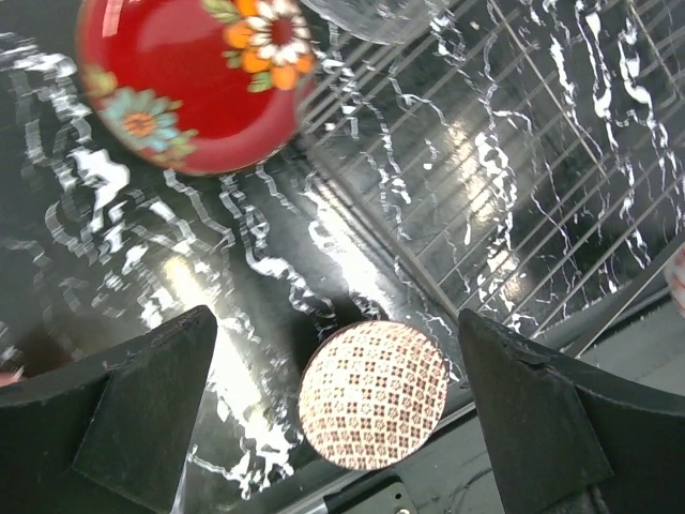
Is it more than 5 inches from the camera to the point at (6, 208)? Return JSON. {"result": true}
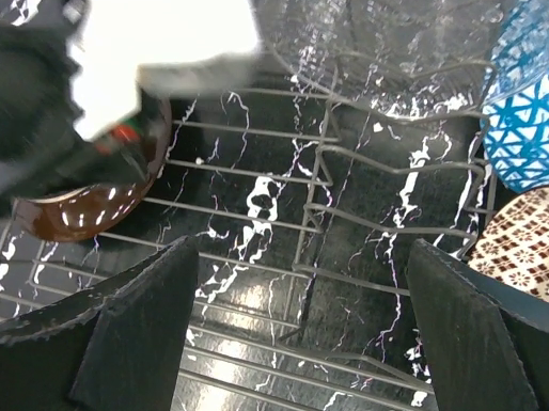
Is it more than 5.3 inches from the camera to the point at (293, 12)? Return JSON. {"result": true}
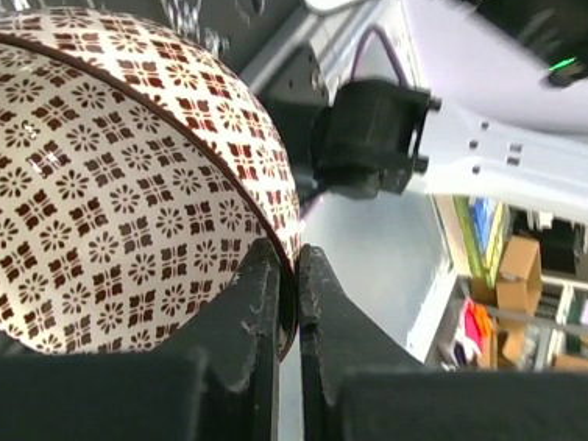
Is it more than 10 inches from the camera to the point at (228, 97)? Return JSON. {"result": false}
